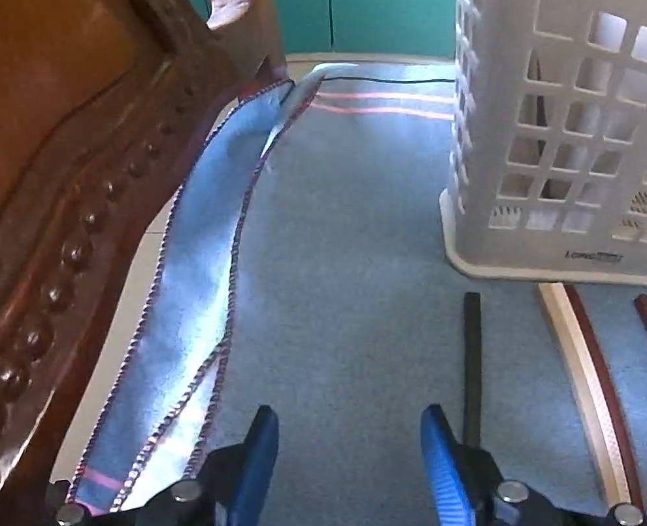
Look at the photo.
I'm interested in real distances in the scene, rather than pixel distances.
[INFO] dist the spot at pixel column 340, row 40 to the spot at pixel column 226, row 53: 129.9 centimeters.
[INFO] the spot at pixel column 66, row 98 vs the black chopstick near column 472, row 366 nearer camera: The spot at pixel column 66, row 98.
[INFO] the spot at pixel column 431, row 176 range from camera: 22.2 centimeters.
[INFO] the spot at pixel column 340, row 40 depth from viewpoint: 128.1 centimeters.
